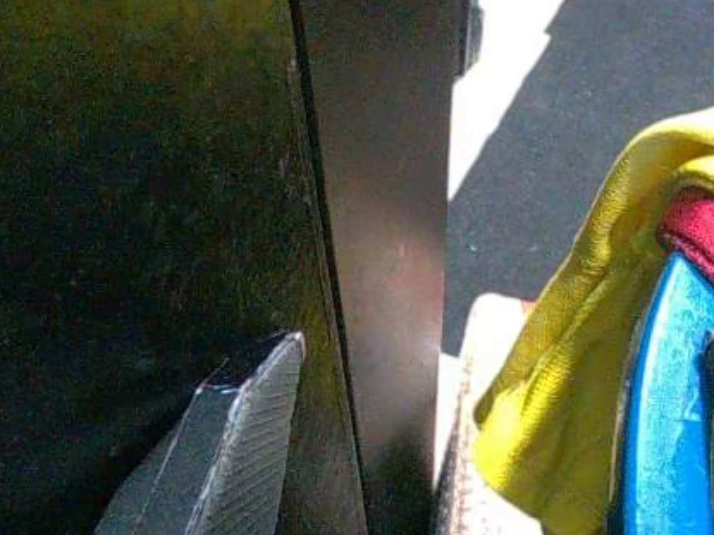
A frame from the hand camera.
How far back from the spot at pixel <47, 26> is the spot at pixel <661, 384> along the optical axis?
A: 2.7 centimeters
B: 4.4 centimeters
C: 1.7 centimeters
A: 2.7 centimeters
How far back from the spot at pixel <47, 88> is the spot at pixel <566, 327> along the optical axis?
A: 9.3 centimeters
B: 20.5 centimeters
A: 9.3 centimeters
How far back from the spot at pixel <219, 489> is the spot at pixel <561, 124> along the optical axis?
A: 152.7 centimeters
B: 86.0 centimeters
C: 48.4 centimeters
B: 86.0 centimeters
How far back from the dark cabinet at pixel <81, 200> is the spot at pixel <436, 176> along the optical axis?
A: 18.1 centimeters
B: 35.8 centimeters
A: 18.1 centimeters
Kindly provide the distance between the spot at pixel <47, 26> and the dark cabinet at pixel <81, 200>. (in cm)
1.9 centimeters
